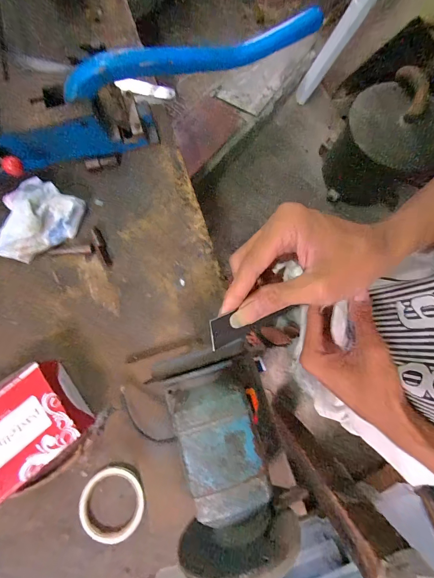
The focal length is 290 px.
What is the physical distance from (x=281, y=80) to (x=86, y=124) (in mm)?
1310

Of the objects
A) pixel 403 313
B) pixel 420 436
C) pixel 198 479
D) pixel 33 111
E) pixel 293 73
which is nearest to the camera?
pixel 420 436

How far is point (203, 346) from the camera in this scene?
51.4 centimetres

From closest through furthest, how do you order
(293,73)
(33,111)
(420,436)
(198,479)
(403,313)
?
(420,436) → (403,313) → (198,479) → (33,111) → (293,73)

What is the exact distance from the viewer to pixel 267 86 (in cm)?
141.2

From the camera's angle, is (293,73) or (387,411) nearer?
(387,411)

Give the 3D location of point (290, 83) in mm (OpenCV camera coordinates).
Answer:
(384, -1094, 1427)

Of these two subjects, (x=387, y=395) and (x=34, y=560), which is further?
(x=34, y=560)

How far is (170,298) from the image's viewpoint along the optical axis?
0.534 metres

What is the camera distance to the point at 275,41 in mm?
478

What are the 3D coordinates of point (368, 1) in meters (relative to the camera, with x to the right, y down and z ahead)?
(0.623, -1.187, 1.071)

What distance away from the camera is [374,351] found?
276mm

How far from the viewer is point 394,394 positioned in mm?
274

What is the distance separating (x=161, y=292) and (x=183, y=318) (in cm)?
6.1

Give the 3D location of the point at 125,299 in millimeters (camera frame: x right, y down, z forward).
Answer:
(-165, 14, 532)

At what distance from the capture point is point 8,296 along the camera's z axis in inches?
20.59

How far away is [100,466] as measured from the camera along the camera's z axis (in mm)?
505

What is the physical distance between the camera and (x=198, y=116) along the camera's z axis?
1410 mm

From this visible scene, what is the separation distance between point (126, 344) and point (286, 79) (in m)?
1.551

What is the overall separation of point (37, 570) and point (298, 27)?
0.944 metres

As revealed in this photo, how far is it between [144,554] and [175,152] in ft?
2.205

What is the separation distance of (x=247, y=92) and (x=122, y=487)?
5.487 feet

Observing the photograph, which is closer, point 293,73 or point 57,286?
point 57,286
